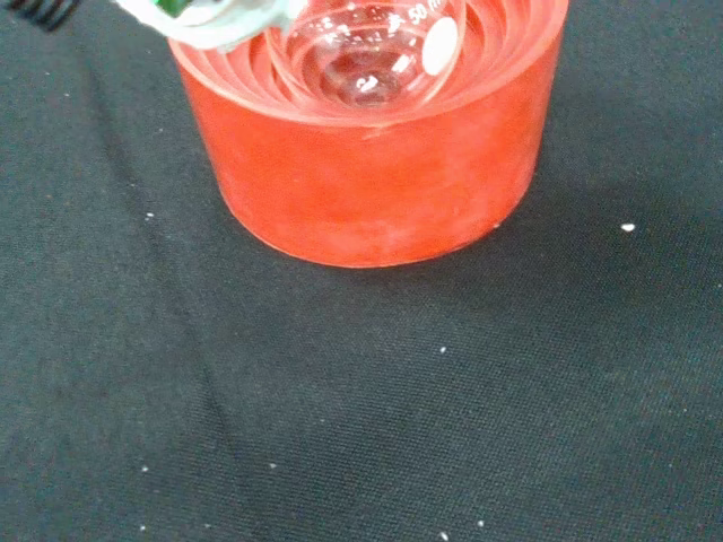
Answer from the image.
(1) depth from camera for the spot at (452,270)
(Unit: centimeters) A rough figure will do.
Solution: 17 cm
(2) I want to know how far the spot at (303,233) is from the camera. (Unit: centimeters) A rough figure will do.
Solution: 17 cm
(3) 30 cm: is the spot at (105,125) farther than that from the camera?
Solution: no
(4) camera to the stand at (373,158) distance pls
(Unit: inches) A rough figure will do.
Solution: 6 in
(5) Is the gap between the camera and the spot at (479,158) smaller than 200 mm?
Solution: yes
